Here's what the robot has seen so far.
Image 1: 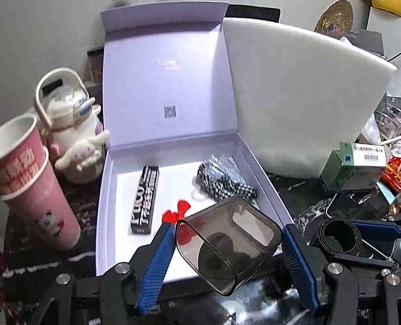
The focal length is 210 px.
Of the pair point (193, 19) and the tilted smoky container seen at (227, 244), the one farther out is point (193, 19).
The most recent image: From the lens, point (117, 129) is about 33 cm away.
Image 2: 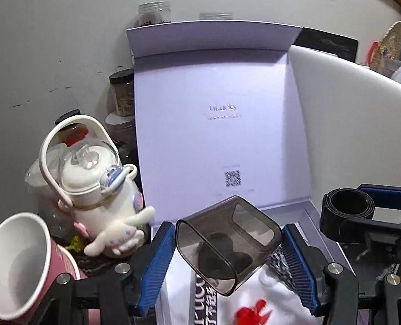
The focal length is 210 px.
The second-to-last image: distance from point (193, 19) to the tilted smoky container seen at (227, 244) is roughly 39 cm
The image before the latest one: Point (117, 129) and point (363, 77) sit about 38 cm from each other.
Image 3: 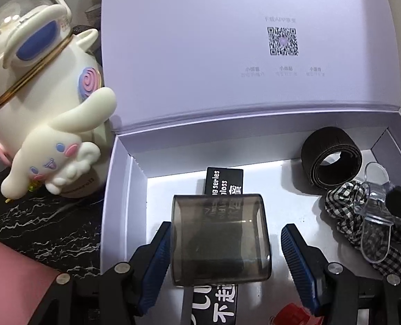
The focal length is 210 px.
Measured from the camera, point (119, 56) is 11 cm away.
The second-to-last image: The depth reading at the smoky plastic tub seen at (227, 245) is 10 cm.
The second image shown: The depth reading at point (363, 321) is 14 cm.
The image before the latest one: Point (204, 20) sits 21 cm from the camera.
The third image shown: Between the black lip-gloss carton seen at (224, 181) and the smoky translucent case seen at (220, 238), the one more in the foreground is the smoky translucent case.
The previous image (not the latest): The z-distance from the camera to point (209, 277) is 10 cm.
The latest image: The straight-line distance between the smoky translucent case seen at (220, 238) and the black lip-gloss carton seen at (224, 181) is 5 cm.
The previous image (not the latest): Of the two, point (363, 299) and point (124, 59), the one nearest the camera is point (363, 299).
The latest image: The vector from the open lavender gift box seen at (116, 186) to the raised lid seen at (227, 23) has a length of 11 cm.
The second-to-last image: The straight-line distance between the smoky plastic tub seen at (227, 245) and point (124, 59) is 40 cm.
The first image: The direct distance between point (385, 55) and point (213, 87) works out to 86 cm.
